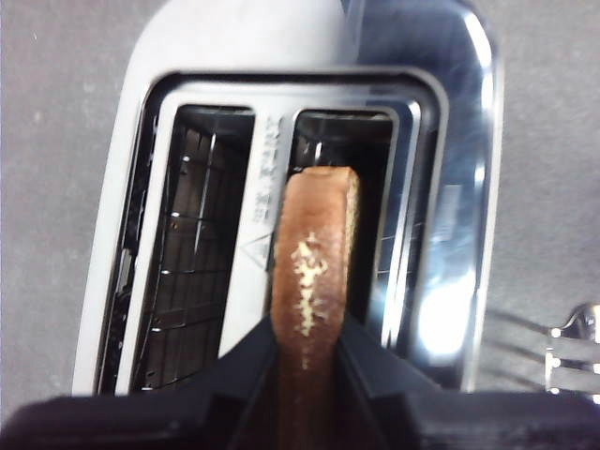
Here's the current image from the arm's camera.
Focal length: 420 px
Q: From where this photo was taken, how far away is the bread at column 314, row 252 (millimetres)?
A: I'd estimate 95 millimetres.
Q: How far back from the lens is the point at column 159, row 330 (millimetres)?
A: Its depth is about 191 millimetres.
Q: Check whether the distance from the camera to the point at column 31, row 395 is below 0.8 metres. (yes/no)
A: Yes
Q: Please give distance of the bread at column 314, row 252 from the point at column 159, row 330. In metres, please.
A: Around 0.125 metres, point to point.
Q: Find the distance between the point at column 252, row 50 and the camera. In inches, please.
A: The depth is 6.6 inches.
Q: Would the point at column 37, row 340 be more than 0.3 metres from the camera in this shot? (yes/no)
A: Yes
